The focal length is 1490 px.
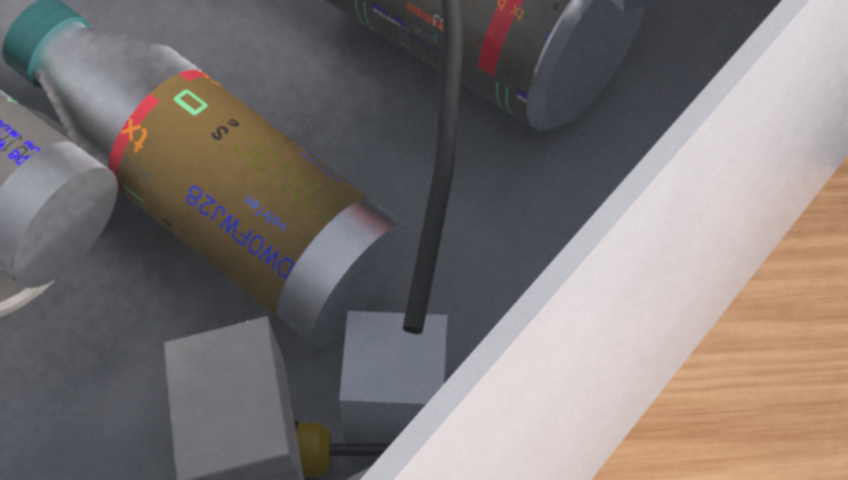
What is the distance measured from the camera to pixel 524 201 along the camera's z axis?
547 mm

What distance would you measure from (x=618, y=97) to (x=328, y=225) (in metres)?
0.151

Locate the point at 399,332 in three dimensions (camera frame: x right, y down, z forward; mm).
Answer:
(-8, 30, 480)

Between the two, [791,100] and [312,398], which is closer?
[791,100]

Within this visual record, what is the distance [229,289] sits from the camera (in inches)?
20.76

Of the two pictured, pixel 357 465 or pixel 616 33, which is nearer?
pixel 357 465

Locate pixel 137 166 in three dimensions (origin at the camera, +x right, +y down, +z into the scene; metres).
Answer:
(-0.095, -0.024, 0.495)

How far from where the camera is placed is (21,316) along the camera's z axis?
20.55 inches

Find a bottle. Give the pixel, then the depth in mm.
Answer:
(212,170), 485 mm

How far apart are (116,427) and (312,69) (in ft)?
0.541

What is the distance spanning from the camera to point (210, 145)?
1.601ft

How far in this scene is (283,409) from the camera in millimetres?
450

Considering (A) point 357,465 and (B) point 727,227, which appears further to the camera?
(A) point 357,465

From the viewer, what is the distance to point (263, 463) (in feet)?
1.433

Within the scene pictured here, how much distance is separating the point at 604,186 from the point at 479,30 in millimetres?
77

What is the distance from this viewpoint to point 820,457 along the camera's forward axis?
49.3 cm

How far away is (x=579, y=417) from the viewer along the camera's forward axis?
16.62 inches

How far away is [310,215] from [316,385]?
0.210ft
